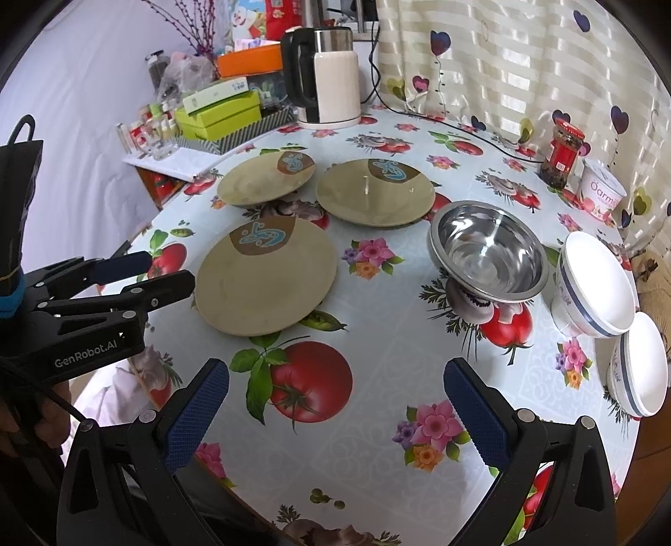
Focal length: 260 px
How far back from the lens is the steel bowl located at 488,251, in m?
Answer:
0.248 m
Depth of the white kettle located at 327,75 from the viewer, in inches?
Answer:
14.9 in
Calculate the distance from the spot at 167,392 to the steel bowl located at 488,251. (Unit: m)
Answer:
0.357 m
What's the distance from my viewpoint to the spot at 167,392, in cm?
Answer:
18.6 cm
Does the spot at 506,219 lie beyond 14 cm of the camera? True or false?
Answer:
True
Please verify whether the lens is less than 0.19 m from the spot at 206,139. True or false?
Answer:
False
